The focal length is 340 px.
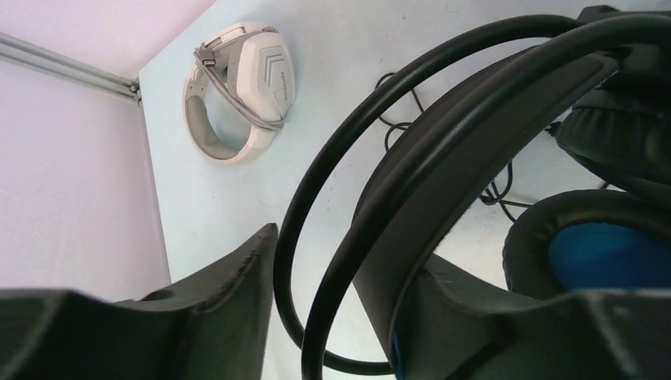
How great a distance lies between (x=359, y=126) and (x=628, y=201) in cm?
16.9

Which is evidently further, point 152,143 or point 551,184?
point 152,143

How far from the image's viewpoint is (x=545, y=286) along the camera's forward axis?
0.184 meters

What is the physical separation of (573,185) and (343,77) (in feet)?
0.968

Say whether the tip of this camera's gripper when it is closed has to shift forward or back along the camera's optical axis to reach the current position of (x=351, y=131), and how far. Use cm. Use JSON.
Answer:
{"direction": "back", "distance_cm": 3.6}

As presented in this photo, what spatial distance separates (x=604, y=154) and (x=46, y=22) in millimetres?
779

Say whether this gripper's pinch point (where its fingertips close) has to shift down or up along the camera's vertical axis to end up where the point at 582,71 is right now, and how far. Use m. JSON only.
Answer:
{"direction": "up", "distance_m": 0.051}

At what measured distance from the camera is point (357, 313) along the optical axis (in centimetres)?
41.6

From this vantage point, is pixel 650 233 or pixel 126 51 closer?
pixel 650 233

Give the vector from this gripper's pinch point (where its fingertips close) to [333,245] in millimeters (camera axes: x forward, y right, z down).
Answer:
(291, -3, 53)

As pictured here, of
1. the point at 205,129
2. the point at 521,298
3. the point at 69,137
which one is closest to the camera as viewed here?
the point at 521,298

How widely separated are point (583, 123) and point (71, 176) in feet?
2.396

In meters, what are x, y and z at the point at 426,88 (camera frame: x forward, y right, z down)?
(0.399, 0.104, -0.120)

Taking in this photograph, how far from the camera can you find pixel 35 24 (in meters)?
0.562

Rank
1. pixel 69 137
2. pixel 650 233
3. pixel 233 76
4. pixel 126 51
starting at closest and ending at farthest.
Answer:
pixel 650 233 → pixel 233 76 → pixel 69 137 → pixel 126 51

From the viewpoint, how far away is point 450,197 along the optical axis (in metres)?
0.093

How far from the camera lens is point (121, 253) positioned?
61.6 cm

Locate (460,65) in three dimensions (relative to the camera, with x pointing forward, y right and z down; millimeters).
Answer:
(382, 138, -141)

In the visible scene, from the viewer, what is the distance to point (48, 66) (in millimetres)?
618

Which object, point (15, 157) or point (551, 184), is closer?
point (551, 184)

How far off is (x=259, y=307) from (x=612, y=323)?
0.095m

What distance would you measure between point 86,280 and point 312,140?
443 millimetres

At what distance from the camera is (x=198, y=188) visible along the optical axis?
0.580 meters

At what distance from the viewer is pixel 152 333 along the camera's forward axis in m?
0.048

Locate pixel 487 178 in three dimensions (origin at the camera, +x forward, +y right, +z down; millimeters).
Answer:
(90, 40, -3)

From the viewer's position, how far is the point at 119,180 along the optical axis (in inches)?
26.18

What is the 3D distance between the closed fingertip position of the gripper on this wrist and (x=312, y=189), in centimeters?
3.9
